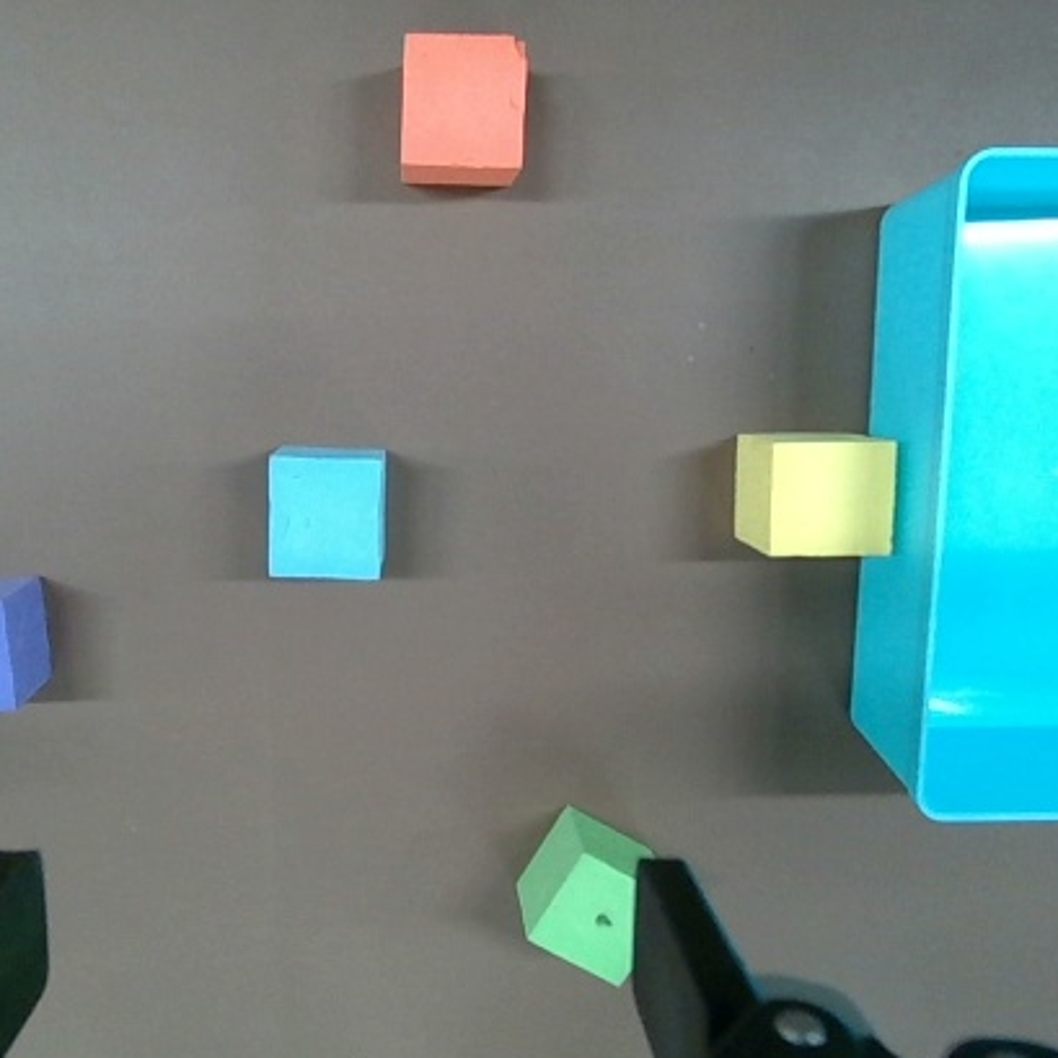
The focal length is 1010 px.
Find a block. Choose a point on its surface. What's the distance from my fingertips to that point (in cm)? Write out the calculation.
Where the fingertips would meet: at (349, 880), depth ≈ 16.4 cm
Block: at (464, 78), depth ≈ 47.8 cm
Ahead = object depth − fingertip depth = 47.8 − 16.4 = 31.4 cm
Right of the fingertips ≈ 3.4 cm
Down from the fingertips ≈ -26.9 cm
Total distance = √(ahead² + right² + down²) = √(31.4² + 3.4² + (-26.9)²) = 41.5 cm
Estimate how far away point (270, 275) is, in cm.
55.0
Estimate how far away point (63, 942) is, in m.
0.612
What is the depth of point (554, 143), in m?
0.540
